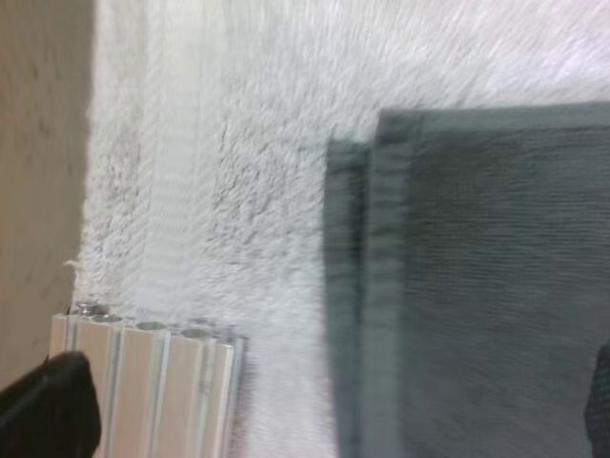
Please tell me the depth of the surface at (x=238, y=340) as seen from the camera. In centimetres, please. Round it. From where the picture was taken, the surface at (x=238, y=340) is about 21 cm away.
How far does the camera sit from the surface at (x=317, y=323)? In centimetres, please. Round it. From where the picture was taken, the surface at (x=317, y=323) is about 20 cm away.
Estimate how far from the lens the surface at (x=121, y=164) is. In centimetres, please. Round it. The distance from the camera to the surface at (x=121, y=164) is 20 cm.
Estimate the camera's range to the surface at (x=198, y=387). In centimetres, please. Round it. Relative to the camera, the surface at (x=198, y=387) sits at a depth of 21 cm.
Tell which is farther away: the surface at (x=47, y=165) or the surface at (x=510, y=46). For the surface at (x=47, y=165) versus the surface at (x=510, y=46), the deeper object is the surface at (x=47, y=165).
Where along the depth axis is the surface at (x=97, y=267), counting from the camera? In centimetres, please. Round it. The surface at (x=97, y=267) appears at a camera distance of 21 cm.
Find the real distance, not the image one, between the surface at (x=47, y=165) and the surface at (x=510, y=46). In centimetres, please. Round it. The real-world distance between the surface at (x=47, y=165) and the surface at (x=510, y=46) is approximately 16 cm.
